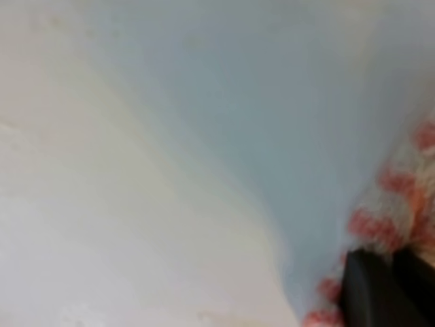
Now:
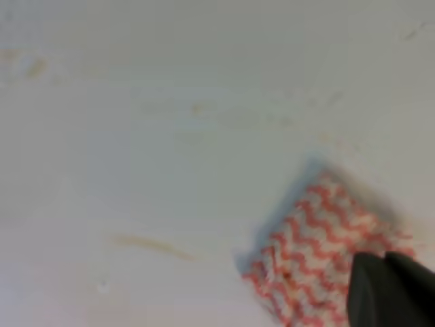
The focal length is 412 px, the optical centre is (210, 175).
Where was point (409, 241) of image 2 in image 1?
out of view
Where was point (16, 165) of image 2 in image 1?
out of view
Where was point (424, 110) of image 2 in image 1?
out of view
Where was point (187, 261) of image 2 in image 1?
out of view
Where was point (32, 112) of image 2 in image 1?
out of view
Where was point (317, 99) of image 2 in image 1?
out of view
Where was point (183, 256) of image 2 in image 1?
out of view
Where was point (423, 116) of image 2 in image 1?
out of view
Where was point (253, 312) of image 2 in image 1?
out of view
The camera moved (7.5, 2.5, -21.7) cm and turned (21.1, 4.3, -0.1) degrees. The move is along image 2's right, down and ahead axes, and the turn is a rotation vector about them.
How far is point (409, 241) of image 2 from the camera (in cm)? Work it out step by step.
In image 1: out of view, so can't triangulate
Depth by eye ~ 31.1 cm
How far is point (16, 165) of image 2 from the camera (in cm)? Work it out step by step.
In image 1: out of view, so can't triangulate
Depth by eye ~ 31.6 cm
